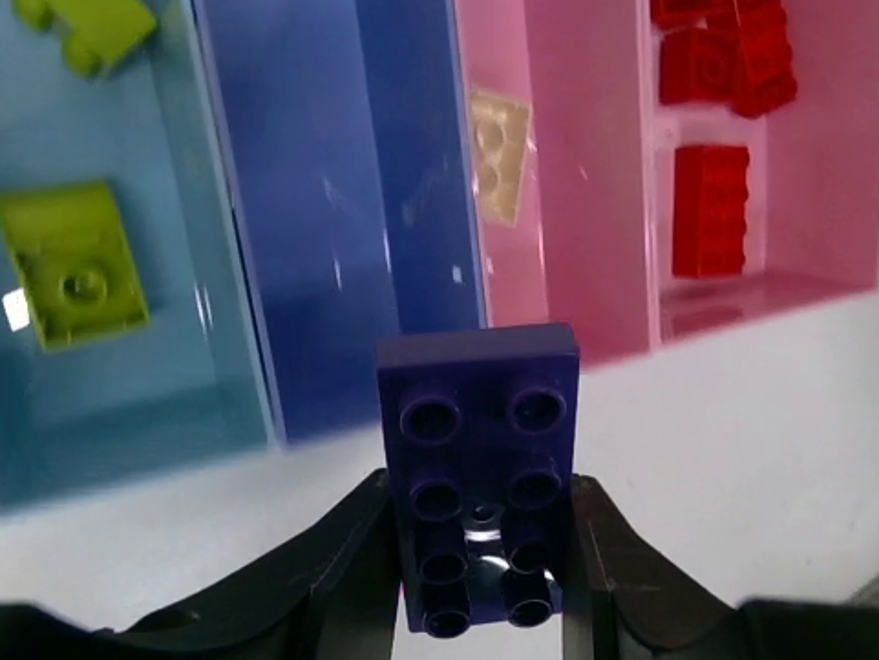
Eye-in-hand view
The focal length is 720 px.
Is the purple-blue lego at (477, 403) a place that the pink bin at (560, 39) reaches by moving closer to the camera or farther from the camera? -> Closer.
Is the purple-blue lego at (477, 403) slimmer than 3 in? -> Yes.
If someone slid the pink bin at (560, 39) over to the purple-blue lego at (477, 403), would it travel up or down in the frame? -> Down.
